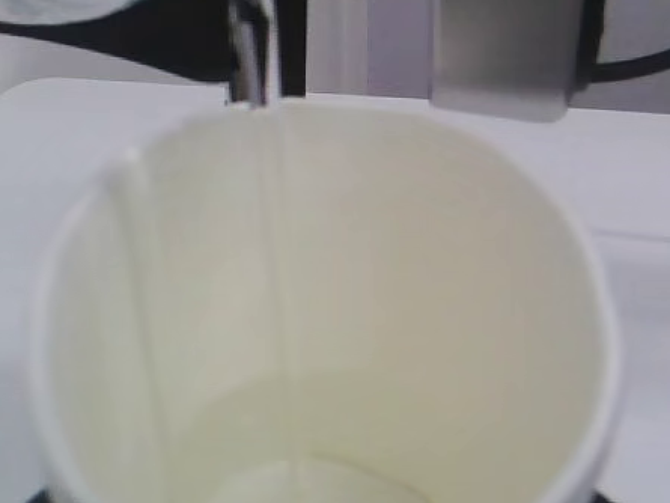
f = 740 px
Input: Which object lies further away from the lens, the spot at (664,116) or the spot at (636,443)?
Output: The spot at (664,116)
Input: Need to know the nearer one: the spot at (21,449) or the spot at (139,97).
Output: The spot at (21,449)
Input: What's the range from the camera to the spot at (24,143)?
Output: About 49.5 centimetres
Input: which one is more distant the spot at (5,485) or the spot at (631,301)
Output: The spot at (631,301)
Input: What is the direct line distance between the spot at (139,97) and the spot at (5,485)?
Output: About 38.6 centimetres
